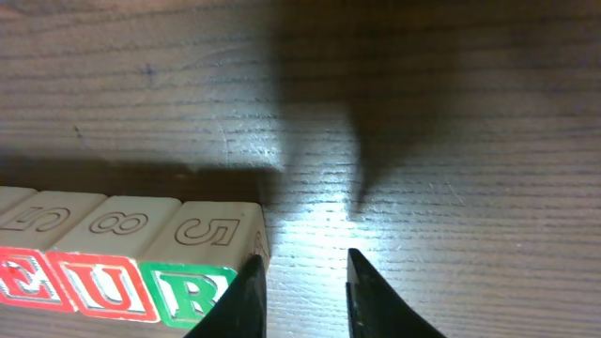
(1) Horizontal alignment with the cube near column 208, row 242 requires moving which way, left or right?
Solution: left
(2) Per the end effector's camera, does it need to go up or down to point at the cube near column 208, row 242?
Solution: up
